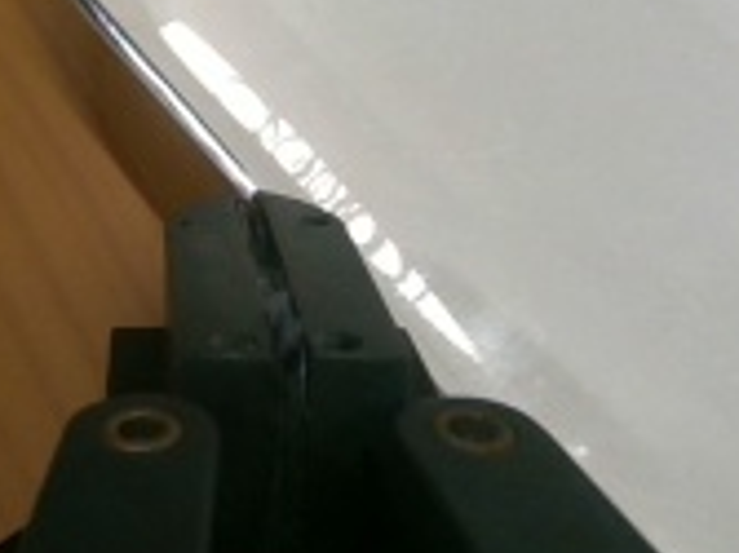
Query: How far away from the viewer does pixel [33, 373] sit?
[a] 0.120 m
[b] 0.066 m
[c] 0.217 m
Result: a
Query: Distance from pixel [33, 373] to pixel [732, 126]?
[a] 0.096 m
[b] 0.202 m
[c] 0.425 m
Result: a
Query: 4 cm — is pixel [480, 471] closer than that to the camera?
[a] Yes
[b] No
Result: b
